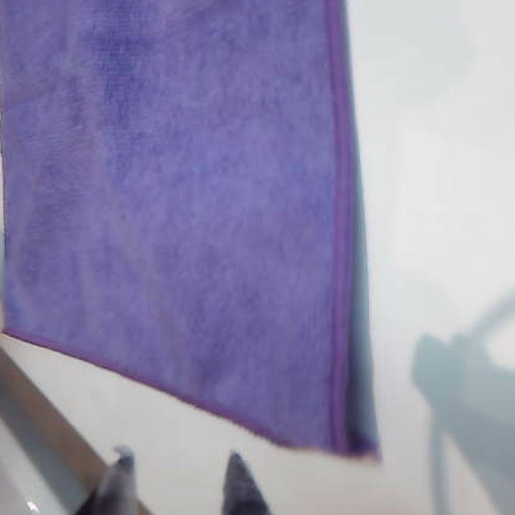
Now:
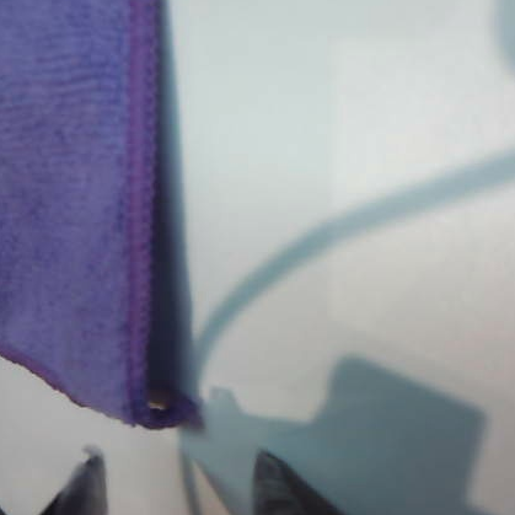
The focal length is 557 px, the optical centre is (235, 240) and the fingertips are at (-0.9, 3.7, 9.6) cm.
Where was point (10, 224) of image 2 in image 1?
[230, 309]
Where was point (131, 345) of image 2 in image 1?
[334, 392]
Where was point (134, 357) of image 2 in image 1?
[336, 400]
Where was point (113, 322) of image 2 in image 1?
[319, 375]
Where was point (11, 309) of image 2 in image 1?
[222, 373]
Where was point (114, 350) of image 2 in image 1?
[319, 396]
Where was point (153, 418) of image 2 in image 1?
[346, 450]
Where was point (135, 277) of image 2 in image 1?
[337, 343]
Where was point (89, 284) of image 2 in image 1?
[298, 349]
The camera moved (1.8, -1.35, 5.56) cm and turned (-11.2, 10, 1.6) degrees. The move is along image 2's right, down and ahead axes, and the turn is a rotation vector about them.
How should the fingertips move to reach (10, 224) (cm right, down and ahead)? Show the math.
Match in image 1: (230, 309)
Lens distortion: small
Corrected for the turn = (230, 309) rotated by (11.2, -10, -1.6) degrees = (132, 201)
Disparity in x = 132 - 10 = 122 px
Pixels from centre = 132 - 235 = -103 px
Depth = (focal length * move right - pixels from centre * move ahead) / disparity = (557 * 1.8 - (-103) * 5.56) / 122 = (1002.6 - (-572.68)) / 122 = 1575.28 / 122 = 12.9 cm
Right of the camera = (x - centre x) * depth / focal length = (10 - 235) * 12.9 / 557 = -5.2 cm
Down from the camera = (y - centre y) * depth / focal length = (224 - 240) * 12.9 / 557 = -0.4 cm
Offset = (right, down, depth) - fingertips = (-5.2, -0.4, 12.9) - (-0.9, 3.7, 9.6) = (-4.3, -4.1, 3.3) cm
Between the fingers? no
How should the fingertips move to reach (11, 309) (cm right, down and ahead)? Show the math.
Match in image 1: (222, 373)
Lens distortion: small
Corrected for the turn = (222, 373) rotated by (11.2, -10, -1.6) degrees = (127, 265)
Disparity in x = 127 - 11 = 116 px
Pixels from centre = 127 - 235 = -108 px
Depth = (focal length * move right - pixels from centre * move ahead) / disparity = (557 * 1.8 - (-108) * 5.56) / 116 = (1002.6 - (-600.48)) / 116 = 1603.08 / 116 = 13.8 cm
Right of the camera = (x - centre x) * depth / focal length = (11 - 235) * 13.8 / 557 = -5.5 cm
Down from the camera = (y - centre y) * depth / focal length = (309 - 240) * 13.8 / 557 = 1.7 cm
Offset = (right, down, depth) - fingertips = (-5.5, 1.7, 13.8) - (-0.9, 3.7, 9.6) = (-4.6, -2.0, 4.2) cm
Between the fingers? no
